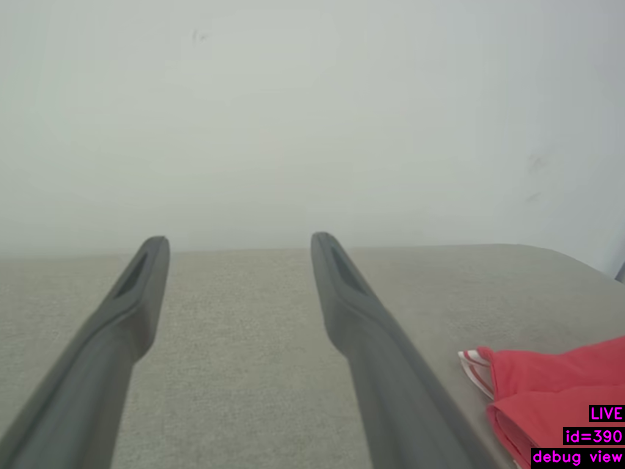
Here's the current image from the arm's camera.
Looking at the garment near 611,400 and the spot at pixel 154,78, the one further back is the spot at pixel 154,78.
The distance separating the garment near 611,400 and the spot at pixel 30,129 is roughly 68 centimeters.
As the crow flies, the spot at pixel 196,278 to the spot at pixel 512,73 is 67 centimeters.
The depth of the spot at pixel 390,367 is 7 centimeters.
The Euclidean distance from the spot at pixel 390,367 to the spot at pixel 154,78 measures 52 centimeters.
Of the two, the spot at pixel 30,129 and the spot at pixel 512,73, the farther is the spot at pixel 512,73.
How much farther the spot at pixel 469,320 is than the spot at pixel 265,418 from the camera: 15 centimeters.
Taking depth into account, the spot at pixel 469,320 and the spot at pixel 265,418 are 25 centimeters apart.
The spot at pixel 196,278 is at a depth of 38 centimeters.
